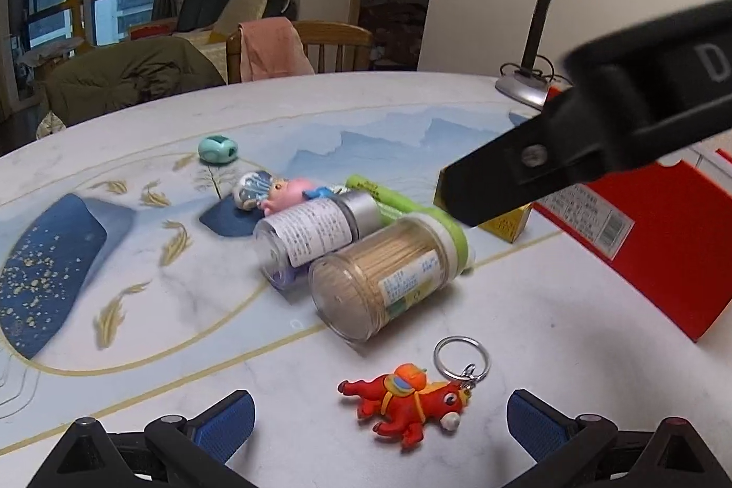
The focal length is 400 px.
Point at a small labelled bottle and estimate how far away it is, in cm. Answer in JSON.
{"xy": [290, 237], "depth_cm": 19.3}
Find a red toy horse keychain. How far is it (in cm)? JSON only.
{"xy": [401, 396], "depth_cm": 16.3}
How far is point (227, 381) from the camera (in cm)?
17.4
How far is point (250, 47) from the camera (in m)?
0.870
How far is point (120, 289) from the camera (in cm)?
20.3
